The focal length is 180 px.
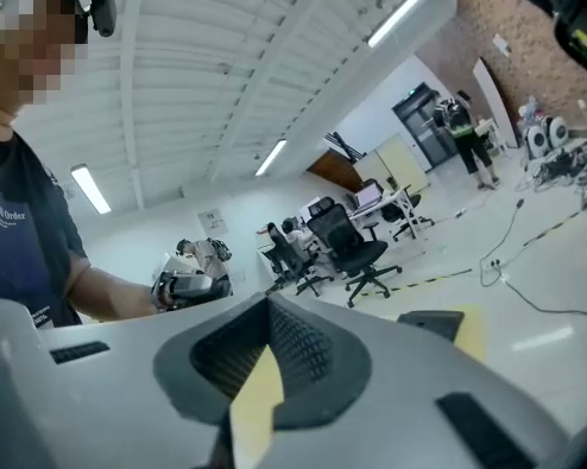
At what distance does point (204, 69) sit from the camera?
4.162ft

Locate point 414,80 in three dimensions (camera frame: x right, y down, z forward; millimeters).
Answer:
(5084, -5792, 4974)

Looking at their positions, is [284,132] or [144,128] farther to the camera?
[284,132]

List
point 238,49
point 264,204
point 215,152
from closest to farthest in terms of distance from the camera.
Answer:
1. point 238,49
2. point 215,152
3. point 264,204

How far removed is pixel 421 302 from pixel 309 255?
159.9 centimetres

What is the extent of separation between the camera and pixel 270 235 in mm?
2475

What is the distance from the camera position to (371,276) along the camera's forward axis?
1894 millimetres

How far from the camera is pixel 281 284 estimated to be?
3921 millimetres

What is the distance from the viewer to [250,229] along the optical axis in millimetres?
3999

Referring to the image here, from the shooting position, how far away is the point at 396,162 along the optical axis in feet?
15.696

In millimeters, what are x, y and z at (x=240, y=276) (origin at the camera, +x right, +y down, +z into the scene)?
(-1046, 859, 3518)

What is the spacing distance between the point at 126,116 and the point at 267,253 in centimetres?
247.0

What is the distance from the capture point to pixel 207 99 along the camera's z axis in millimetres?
1683

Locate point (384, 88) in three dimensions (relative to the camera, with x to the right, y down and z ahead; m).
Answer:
(4.039, -5.842, 5.728)

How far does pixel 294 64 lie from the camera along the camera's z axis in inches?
72.14

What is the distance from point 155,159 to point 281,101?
2.284 meters

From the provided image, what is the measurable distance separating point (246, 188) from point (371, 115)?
246.89 inches

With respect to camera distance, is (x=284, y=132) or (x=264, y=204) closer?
(x=284, y=132)

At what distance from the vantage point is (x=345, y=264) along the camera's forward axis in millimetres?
1769

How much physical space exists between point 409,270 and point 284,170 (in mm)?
3969

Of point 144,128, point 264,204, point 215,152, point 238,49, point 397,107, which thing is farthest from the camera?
point 397,107

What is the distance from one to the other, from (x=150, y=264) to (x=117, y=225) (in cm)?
100.4
